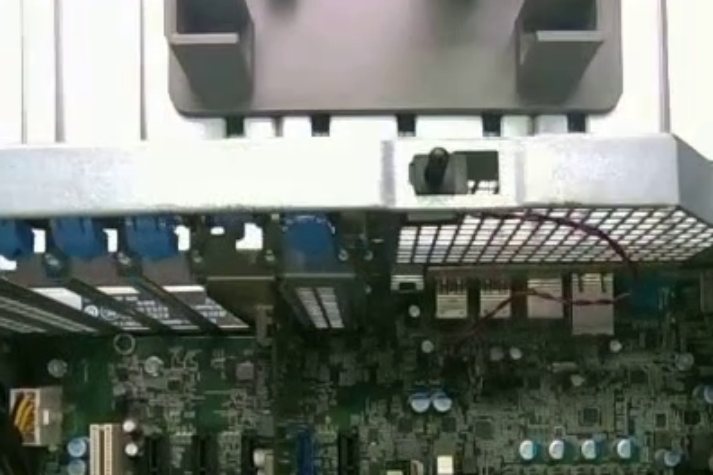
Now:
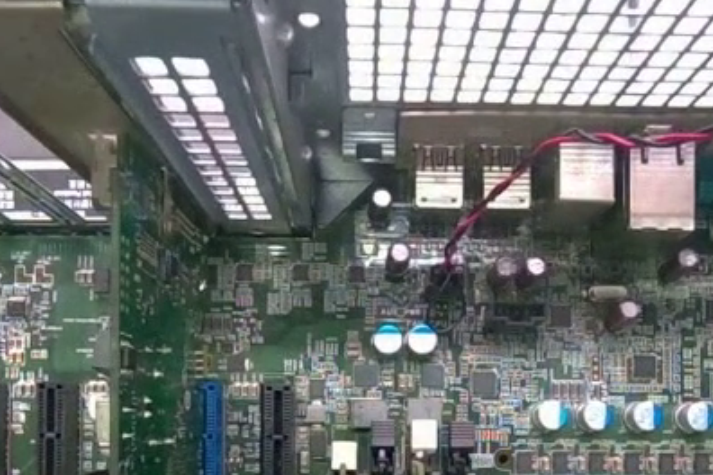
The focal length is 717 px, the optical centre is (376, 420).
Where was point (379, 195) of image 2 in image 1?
[412, 308]
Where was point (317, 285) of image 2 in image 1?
[372, 366]
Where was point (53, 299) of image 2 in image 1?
[197, 378]
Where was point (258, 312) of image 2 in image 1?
[333, 384]
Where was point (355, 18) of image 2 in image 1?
[404, 239]
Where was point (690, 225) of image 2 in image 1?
[611, 332]
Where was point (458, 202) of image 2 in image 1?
[464, 314]
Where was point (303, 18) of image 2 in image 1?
[375, 240]
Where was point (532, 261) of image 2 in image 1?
[513, 350]
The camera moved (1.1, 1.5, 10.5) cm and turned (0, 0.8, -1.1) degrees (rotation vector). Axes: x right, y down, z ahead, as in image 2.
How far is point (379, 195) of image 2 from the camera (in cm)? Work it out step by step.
Same point in image 1: (412, 308)
Lens distortion: small
With the camera's turn undone = (412, 308) rotated by (0, -0.8, 1.1) degrees = (404, 309)
Shift in y = 309 - 195 = 114 px
Pixels from centre = 309 - 420 = -111 px
Depth = (focal length * move down - pixels from centre * move ahead) / shift = (717 * 1.5 - (-111) * 10.5) / 114 = (1075.5 - (-1165.5)) / 114 = 2241 / 114 = 19.7 cm
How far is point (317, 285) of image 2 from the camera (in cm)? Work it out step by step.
Same point in image 1: (372, 366)
Lens distortion: small
With the camera's turn undone = (372, 366) rotated by (0, -0.8, 1.1) degrees = (363, 366)
Shift in y = 366 - 285 = 81 px
Pixels from centre = 366 - 420 = -54 px
Depth = (focal length * move down - pixels from centre * move ahead) / shift = (717 * 1.5 - (-54) * 10.5) / 81 = (1075.5 - (-567)) / 81 = 1642.5 / 81 = 20.3 cm
